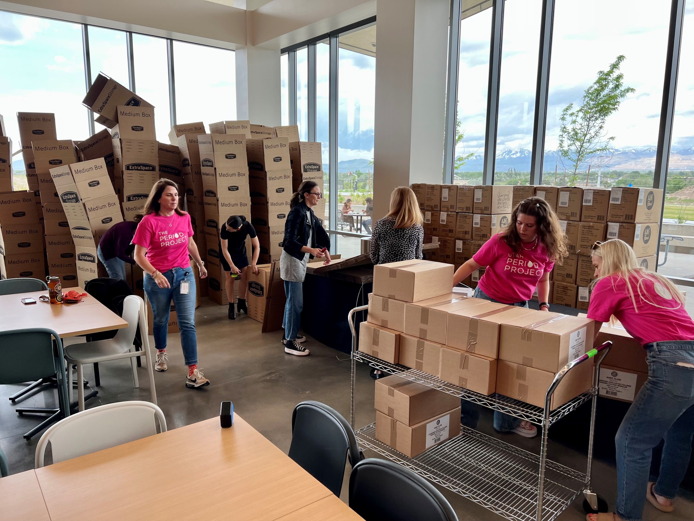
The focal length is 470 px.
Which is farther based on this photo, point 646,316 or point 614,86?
point 614,86

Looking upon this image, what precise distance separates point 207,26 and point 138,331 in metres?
5.91

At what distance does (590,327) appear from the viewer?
2.15m

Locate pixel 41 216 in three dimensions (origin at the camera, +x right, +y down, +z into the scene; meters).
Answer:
(-3.92, -0.56, 6.00)

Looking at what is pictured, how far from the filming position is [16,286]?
389 cm

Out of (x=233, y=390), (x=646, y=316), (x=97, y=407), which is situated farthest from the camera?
(x=233, y=390)

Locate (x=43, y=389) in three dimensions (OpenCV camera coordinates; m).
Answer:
(-2.41, 1.02, 3.71)

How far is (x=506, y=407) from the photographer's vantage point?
2.04 meters

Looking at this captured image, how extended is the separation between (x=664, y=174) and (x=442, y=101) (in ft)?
8.04

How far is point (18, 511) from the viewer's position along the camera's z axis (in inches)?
49.9

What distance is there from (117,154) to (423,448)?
5.51m

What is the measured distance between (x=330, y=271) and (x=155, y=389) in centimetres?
173

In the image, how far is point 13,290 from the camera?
153 inches

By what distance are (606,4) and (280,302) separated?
4.22m

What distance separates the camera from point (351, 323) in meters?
2.59

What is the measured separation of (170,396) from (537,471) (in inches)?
102

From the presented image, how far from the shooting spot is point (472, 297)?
281cm

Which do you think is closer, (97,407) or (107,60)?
(97,407)

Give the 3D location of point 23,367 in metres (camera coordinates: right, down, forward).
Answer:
(-1.79, 0.60, 2.60)

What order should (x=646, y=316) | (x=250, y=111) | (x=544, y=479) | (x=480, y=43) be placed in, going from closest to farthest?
(x=646, y=316) < (x=544, y=479) < (x=480, y=43) < (x=250, y=111)

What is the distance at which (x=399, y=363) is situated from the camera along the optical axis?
2.46 m

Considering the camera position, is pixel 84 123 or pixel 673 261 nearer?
pixel 673 261

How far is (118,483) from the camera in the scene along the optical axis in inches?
55.3
